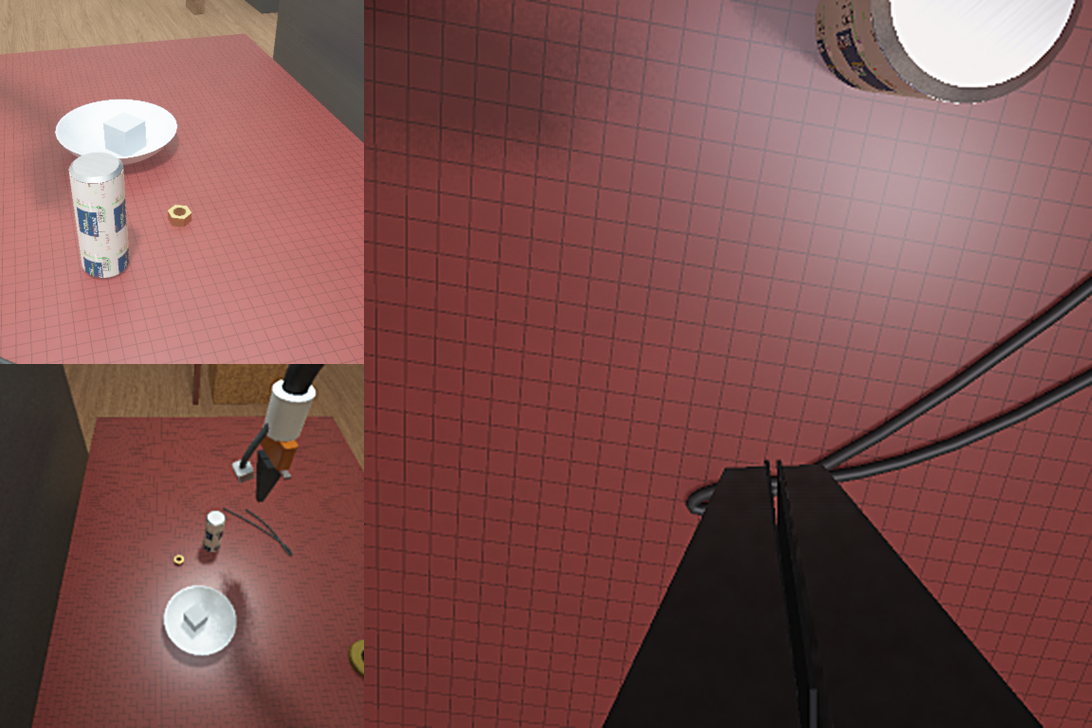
The can at [943, 45] lies at roughly 18.2 cm from the camera.
Depth-wise, of the surface at [977, 361] and the surface at [518, 6], the nearer is the surface at [518, 6].
The direct distance between the can at [943, 45] and the surface at [1081, 350] works out to 22.0 cm.
From the lens, the surface at [555, 168] is about 32.3 cm away.
The distance between the camera and the surface at [770, 194] comes out to 32.7 cm.
Relative to the camera, the surface at [1081, 350] sits at a depth of 35.4 cm.
The straight-line distance between the surface at [521, 31] and the surface at [518, 6] is 0.9 cm.
In this image, the depth of the surface at [889, 351] is roughly 35.5 cm.
